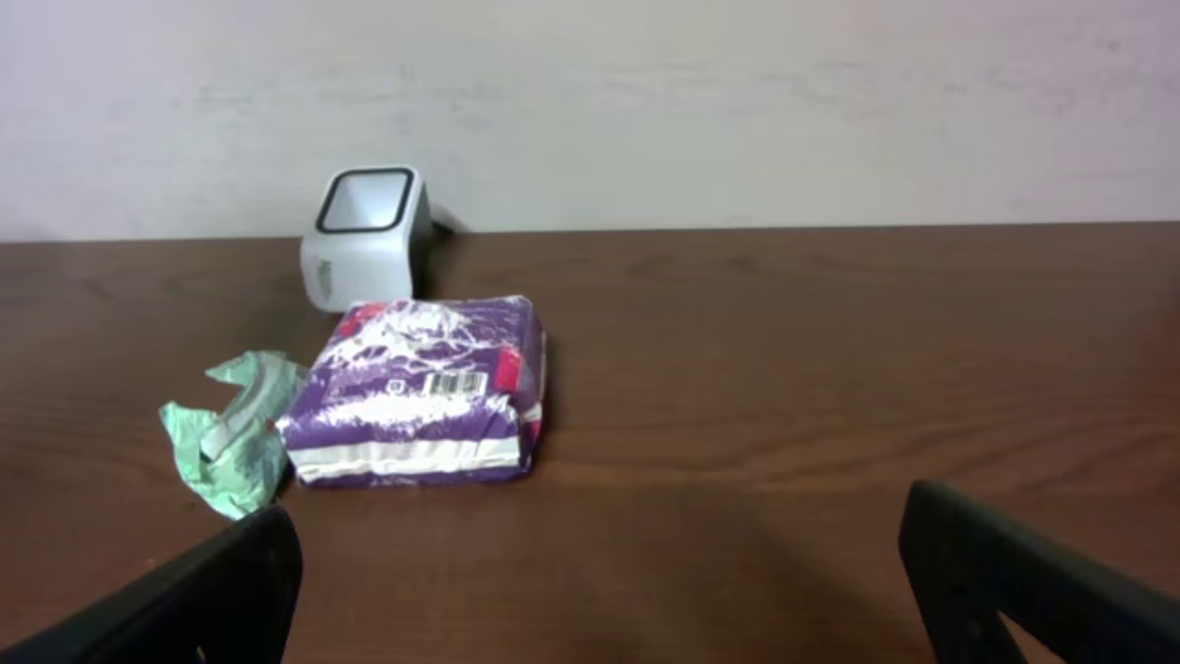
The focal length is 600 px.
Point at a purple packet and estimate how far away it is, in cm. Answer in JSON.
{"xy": [415, 412], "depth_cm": 30.1}
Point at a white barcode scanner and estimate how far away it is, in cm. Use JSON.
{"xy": [365, 242], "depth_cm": 46.8}
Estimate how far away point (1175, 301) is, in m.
0.453
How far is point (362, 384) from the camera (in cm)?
31.1
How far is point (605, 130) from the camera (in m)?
0.563
